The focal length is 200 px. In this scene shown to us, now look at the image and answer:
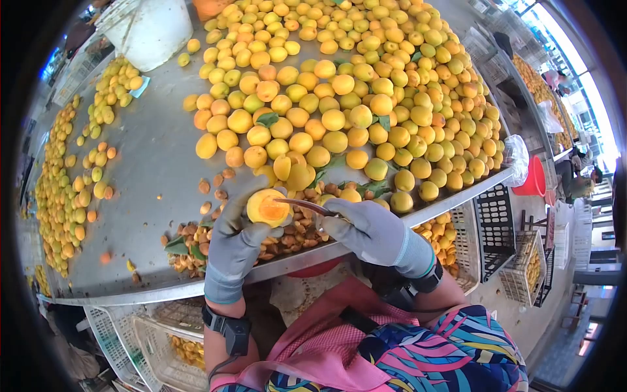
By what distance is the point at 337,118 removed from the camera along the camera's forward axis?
1.139 feet

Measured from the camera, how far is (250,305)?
428 mm

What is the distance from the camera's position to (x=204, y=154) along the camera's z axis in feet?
1.112

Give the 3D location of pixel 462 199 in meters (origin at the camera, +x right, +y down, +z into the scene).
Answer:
(0.329, -0.008, 0.389)

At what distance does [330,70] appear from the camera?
368mm

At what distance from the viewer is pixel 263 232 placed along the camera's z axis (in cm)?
21.6

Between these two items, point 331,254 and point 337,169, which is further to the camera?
point 337,169

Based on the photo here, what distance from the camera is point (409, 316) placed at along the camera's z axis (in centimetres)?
35.4

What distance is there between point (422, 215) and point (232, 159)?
0.383m

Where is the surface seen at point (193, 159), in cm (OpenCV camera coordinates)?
(-28.3, -9.7, 36.9)

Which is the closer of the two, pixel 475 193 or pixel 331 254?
pixel 331 254

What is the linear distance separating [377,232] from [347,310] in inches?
9.77

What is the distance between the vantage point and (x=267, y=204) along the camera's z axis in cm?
21.1

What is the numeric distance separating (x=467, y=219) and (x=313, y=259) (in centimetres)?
65.1

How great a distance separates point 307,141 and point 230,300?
0.976ft

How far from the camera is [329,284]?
759mm

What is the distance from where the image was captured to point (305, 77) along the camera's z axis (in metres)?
0.381

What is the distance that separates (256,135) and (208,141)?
0.098 m

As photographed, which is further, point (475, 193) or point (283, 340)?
point (475, 193)

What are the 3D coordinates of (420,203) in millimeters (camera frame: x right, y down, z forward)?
(228, 2, 428)

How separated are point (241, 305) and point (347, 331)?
20.0 cm
